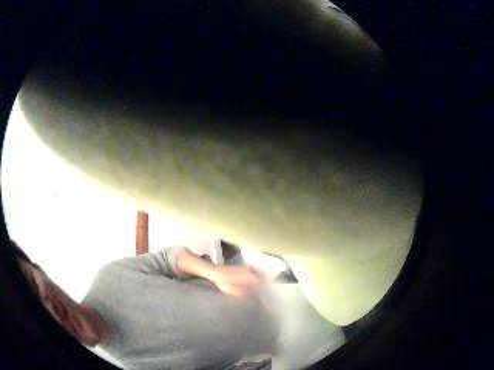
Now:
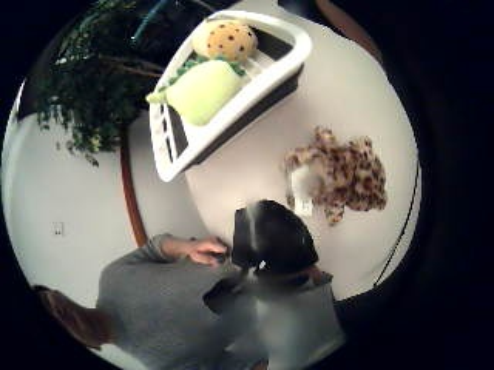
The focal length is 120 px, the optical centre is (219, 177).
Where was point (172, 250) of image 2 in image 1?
[195, 271]
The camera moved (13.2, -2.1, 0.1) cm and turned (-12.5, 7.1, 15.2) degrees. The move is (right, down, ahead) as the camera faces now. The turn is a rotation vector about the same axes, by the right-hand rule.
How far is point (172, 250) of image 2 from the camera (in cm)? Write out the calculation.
Same point in image 1: (195, 271)
Lens distortion: too large to triangulate
Depth ≈ 39.8 cm
